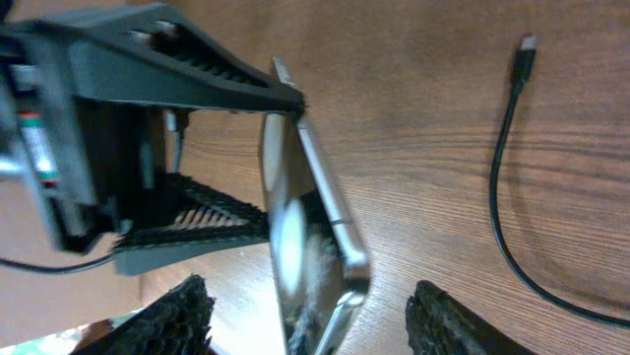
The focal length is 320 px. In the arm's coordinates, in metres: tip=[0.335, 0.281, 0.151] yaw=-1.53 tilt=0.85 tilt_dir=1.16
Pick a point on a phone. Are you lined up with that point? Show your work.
Phone: at (320, 259)
Going straight down, the gripper lands at: (311, 293)
Error right in the image ≈ 0.004 m
Error up in the image ≈ 0.012 m
Image right, in the arm's axes = (cos(yaw), sin(yaw)) = (cos(-1.53), sin(-1.53)) = (0.041, -0.999)
Image up, in the arm's axes = (-sin(yaw), cos(yaw)) = (0.999, 0.041)
Move = error right * image right + error up * image up = 0.004 * (0.041, -0.999) + 0.012 * (0.999, 0.041) = (0.012, -0.004) m
Target = tip + move = (0.335, 0.281) + (0.012, -0.004) = (0.347, 0.277) m
Distance to move = sqrt(0.012^2 + (-0.004)^2) = 0.013 m
Lined up (within 0.02 m)? 0.013 < 0.02, so yes
